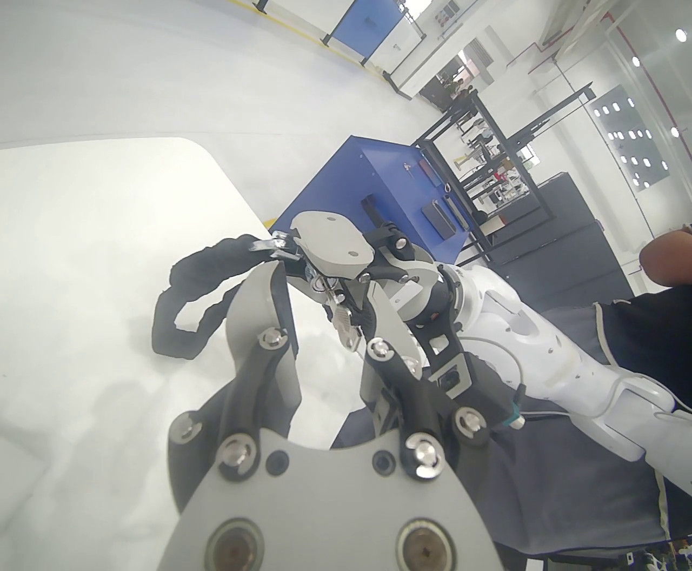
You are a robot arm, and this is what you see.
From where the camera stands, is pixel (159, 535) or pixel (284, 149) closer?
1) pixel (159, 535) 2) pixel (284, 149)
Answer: 1
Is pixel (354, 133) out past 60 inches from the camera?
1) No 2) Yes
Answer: 2
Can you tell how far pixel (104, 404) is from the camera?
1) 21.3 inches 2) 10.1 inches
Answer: 2
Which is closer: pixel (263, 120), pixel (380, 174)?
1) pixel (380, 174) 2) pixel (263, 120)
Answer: 1
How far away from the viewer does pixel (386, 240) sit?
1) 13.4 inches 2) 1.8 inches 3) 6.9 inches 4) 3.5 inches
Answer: 3
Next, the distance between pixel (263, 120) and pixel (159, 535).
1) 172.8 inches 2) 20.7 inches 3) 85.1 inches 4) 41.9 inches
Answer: 3
